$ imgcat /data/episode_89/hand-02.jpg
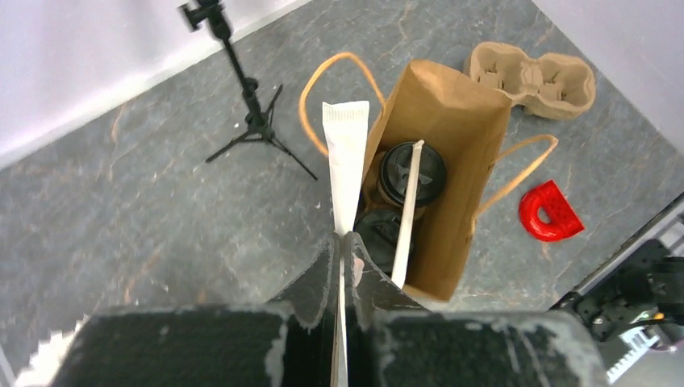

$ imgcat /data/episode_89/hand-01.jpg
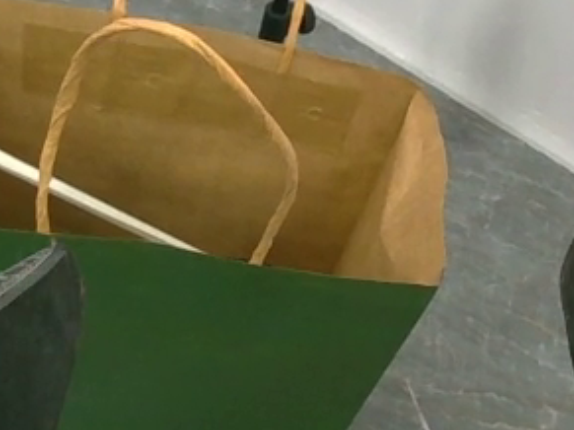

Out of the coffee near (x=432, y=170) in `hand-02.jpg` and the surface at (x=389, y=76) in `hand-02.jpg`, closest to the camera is the coffee near (x=432, y=170) in `hand-02.jpg`.
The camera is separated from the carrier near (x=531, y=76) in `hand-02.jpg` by 577 millimetres.
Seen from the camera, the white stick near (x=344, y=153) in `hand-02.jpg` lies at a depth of 133 millimetres.
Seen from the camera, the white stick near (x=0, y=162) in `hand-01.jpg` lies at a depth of 343 millimetres.
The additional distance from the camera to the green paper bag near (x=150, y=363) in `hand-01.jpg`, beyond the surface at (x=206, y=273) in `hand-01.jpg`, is 57 millimetres.
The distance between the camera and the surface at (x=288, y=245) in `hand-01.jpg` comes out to 496 millimetres.
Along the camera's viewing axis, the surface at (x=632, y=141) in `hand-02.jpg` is 639 millimetres out.
